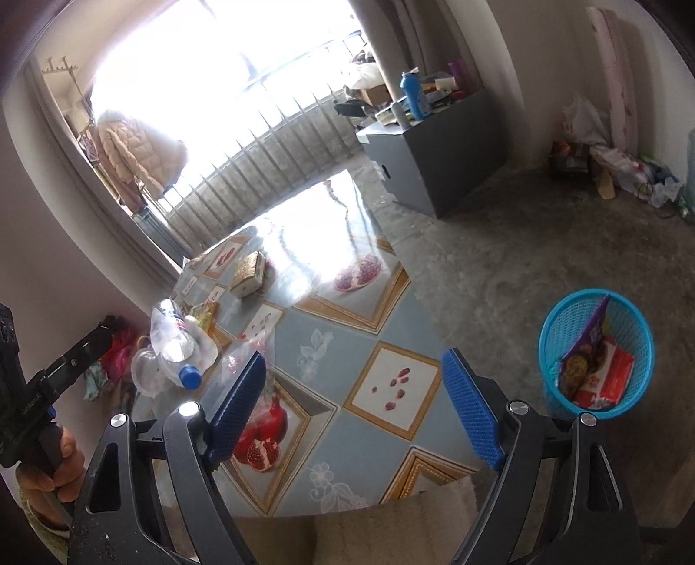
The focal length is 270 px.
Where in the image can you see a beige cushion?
(391, 522)

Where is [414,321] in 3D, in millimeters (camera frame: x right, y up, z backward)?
(53, -32, -234)

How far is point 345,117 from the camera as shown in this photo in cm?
193.4

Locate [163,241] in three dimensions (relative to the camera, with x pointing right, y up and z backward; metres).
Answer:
(-1.351, 0.309, -1.516)

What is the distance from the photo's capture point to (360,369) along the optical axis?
0.225m

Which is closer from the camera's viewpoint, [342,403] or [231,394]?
[231,394]

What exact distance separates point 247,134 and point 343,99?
2.916ft

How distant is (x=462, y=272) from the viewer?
2.662 feet

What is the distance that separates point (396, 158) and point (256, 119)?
155.1 centimetres

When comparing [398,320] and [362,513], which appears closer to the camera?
[362,513]

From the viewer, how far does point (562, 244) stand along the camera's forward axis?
0.671m

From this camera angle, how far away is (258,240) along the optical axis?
527 millimetres

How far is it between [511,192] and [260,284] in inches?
40.54

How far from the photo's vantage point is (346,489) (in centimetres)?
15.6

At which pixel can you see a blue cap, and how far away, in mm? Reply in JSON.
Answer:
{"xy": [190, 377], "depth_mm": 286}

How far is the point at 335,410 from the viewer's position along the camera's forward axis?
0.207 meters

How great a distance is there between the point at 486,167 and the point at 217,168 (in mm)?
2088

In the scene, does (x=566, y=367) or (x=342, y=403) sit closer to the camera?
(x=342, y=403)

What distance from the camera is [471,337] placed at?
26.06 inches

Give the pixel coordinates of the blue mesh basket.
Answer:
(550,361)
